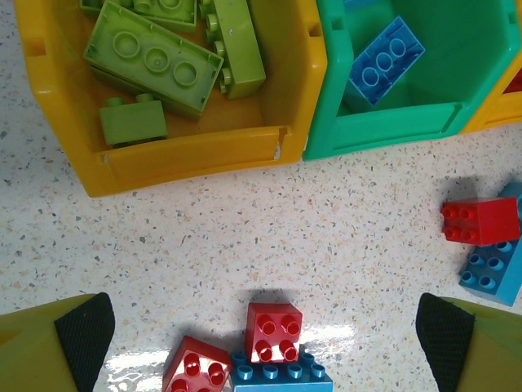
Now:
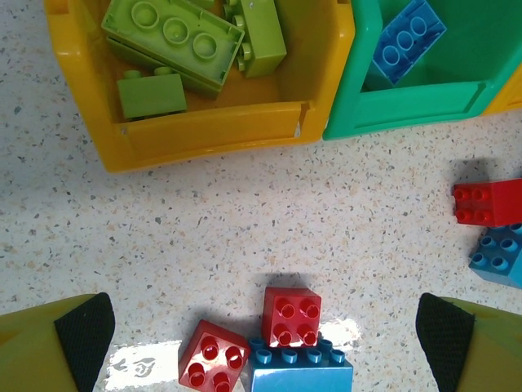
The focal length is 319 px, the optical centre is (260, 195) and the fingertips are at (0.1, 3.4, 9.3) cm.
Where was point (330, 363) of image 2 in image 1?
[311, 378]
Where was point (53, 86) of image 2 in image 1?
[38, 110]
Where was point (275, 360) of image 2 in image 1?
[255, 376]
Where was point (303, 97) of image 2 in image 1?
[282, 120]
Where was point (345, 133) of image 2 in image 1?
[324, 155]
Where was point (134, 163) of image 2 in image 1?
[116, 188]
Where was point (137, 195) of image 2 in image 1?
[121, 215]
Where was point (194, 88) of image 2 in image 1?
[176, 112]
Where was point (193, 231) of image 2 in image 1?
[177, 249]
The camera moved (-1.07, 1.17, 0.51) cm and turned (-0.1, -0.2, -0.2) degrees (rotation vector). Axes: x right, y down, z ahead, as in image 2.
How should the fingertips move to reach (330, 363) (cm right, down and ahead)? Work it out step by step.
Same point in image 1: (311, 378)
Lens distortion: small
Corrected for the turn = (311, 378) rotated by (0.1, 0.2, 0.2) degrees = (311, 378)
Disparity in x = 311 - 330 = -19 px
Pixels from centre = 311 - 260 = 51 px
Depth = (focal length * move right - pixels from centre * move ahead) / disparity = (319 * (-1.07) - 51 * 0.51) / (-19) = (-341.33 - 26.01) / (-19) = -367.34 / (-19) = 19.3 cm
Right of the camera = (x - centre x) * depth / focal length = (330 - 260) * 19.3 / 319 = 4.2 cm
Down from the camera = (y - centre y) * depth / focal length = (363 - 195) * 19.3 / 319 = 10.2 cm
From the fingertips = (right, down, depth) - fingertips = (4.2, 10.2, 19.3) - (0.1, 3.4, 9.3) = (4.1, 6.8, 10.0) cm
Between the fingers? no
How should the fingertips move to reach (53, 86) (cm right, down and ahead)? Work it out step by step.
Same point in image 1: (38, 110)
Lens distortion: small
Corrected for the turn = (38, 110) rotated by (0.1, 0.2, 0.2) degrees = (40, 109)
Disparity in y = 109 - 86 = 23 px
Pixels from centre = 109 - 195 = -86 px
Depth = (focal length * move down - pixels from centre * move ahead) / disparity = (319 * 1.17 - (-86) * 0.51) / 23 = (373.23 - (-43.86)) / 23 = 417.09 / 23 = 18.1 cm
Right of the camera ~ -12.0 cm
Down from the camera ~ -6.3 cm
From the fingertips = (right, down, depth) - fingertips = (-12.0, -6.3, 18.1) - (0.1, 3.4, 9.3) = (-12.1, -9.7, 8.8) cm
Between the fingers? no
